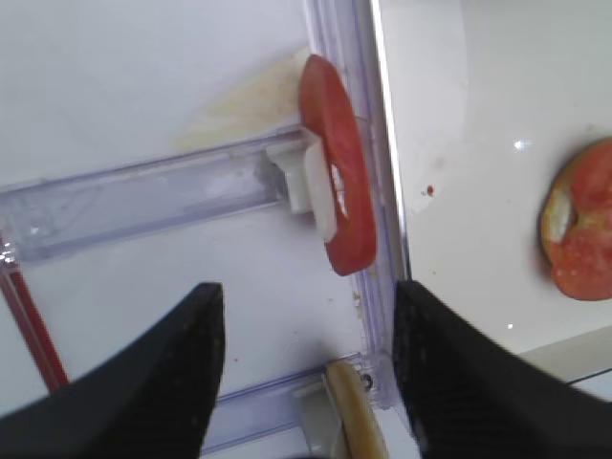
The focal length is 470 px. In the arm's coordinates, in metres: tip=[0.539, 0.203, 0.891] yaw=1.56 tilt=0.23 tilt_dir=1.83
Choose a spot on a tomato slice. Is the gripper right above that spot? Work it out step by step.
Tomato slice: pixel (326, 109)
Going straight down, the gripper lands at: (254, 192)
Gap right in the image ≈ 0.023 m
Gap up in the image ≈ 0.044 m
Image right, in the arm's axes = (cos(yaw), sin(yaw)) = (cos(1.56), sin(1.56)) = (0.011, 1.000)
Image up, in the arm's axes = (-sin(yaw), cos(yaw)) = (-1.000, 0.011)
Move = gap right · image right + gap up · image up = 0.023 · (0.011, 1.000) + 0.044 · (-1.000, 0.011) = (-0.044, 0.023) m
Goal = tip + move = (0.539, 0.203) + (-0.044, 0.023) = (0.495, 0.226) m
Distance to move = √((-0.044)² + 0.023²) = 0.050 m
Lined up (within 0.02 m)? 0.050 ≥ 0.02, so no
